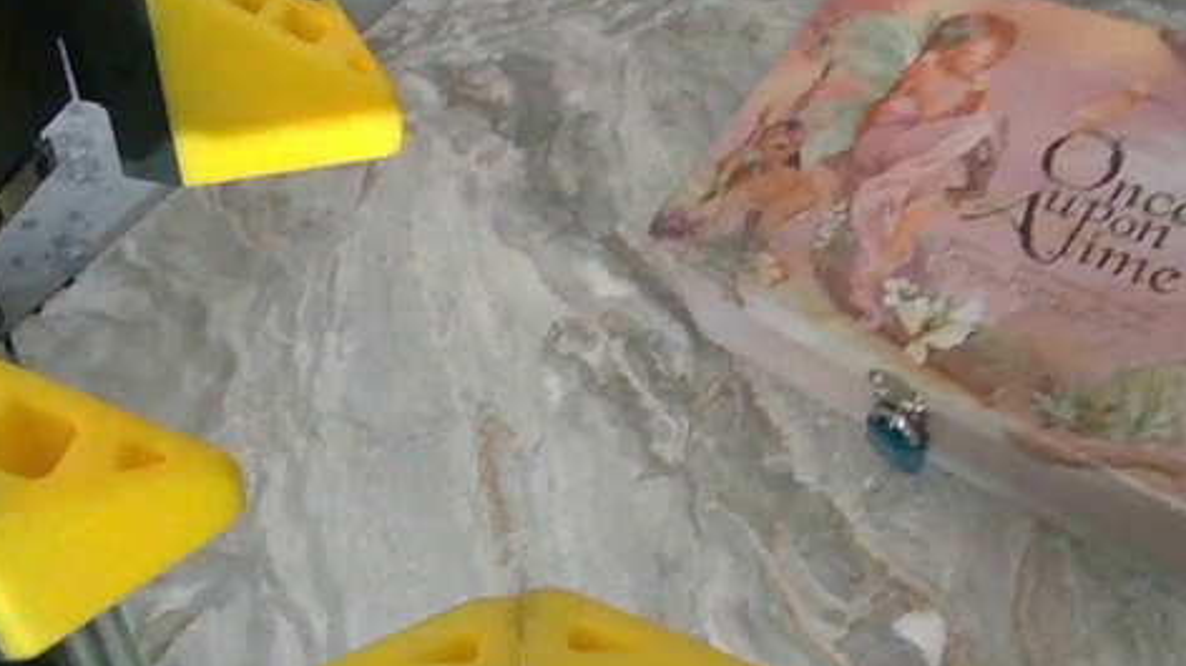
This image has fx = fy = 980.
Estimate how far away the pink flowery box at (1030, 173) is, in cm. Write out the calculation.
Actual size ≈ 19.4 cm
Endpoints: (958, 473), (1070, 11)
Size in pixels = sqrt((1070 - 958)^2 + (473 - 11)^2) = 475 px
Depth = focal length * actual size / size in pixels = 980 * 19.4 / 475 = 40.0 cm
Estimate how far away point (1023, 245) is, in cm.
35.9
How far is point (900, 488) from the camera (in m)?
0.412
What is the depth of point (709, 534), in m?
0.432
